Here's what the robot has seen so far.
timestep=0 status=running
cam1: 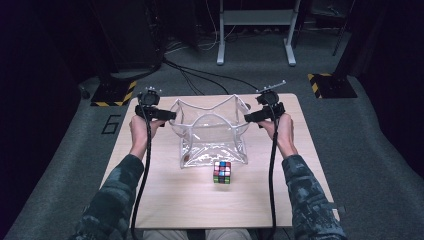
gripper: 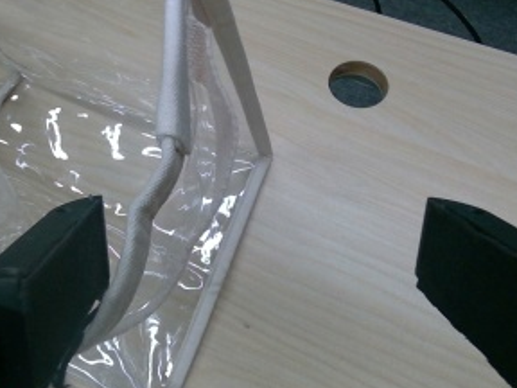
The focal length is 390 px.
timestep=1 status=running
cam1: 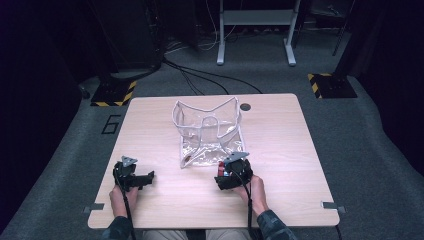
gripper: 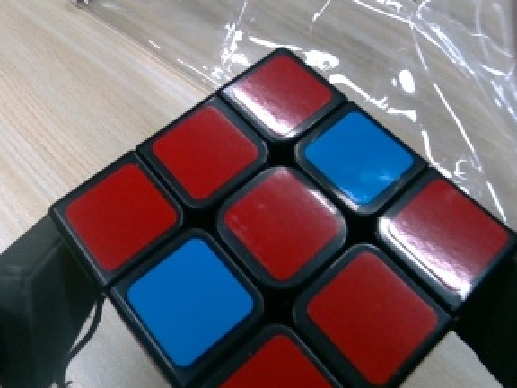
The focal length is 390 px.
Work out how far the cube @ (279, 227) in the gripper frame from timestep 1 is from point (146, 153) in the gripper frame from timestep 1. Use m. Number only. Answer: 0.024
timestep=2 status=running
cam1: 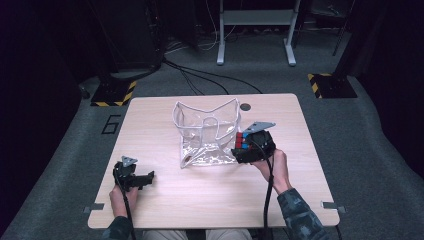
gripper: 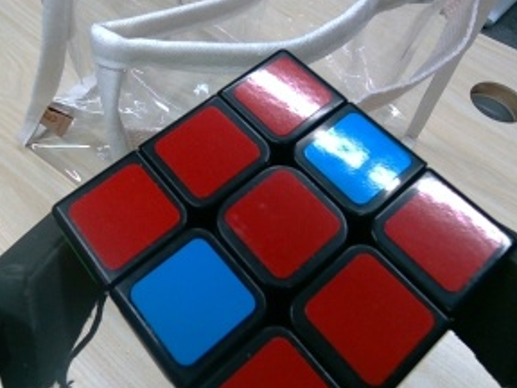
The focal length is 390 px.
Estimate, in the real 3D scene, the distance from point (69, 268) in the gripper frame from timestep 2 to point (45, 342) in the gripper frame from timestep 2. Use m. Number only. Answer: 0.013
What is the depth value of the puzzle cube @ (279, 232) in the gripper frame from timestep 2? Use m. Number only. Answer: 0.057
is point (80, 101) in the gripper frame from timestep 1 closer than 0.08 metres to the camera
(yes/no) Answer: No.
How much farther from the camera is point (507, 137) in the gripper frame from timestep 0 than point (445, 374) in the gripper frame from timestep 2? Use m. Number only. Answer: 0.082
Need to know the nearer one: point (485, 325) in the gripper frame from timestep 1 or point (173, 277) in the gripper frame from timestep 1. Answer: point (173, 277) in the gripper frame from timestep 1
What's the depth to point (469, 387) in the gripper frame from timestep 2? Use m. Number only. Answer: 0.236
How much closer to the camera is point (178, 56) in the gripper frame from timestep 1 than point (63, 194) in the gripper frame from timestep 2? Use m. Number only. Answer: 0.093
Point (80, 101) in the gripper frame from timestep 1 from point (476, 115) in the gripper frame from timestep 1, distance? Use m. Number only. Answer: 0.166
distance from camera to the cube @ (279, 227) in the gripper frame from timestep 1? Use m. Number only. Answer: 0.057
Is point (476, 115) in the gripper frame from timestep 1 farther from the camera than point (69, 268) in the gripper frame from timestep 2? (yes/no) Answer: Yes.
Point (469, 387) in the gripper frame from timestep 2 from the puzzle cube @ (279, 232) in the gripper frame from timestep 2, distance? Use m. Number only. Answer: 0.240
